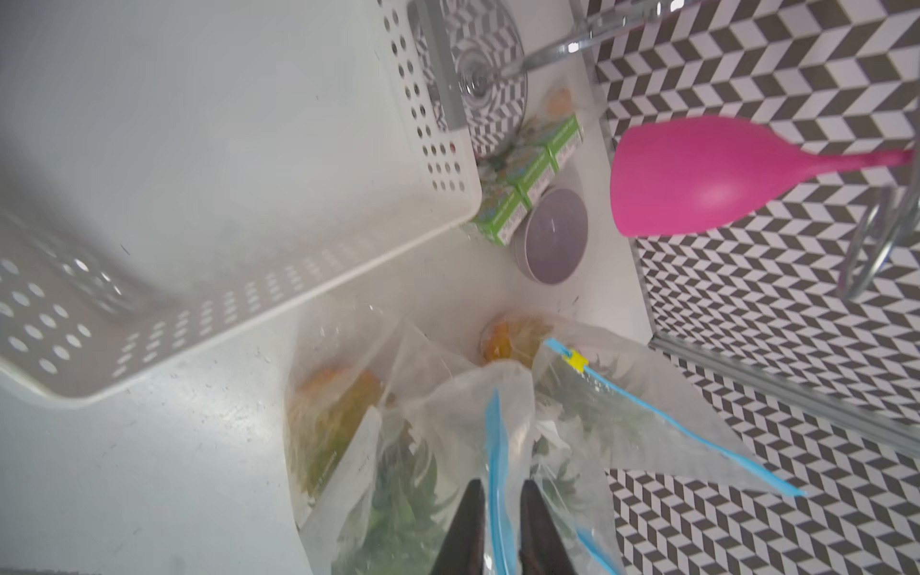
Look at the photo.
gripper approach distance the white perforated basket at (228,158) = 8.2 in
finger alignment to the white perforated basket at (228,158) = left: 7.6 in and up: 2.7 in
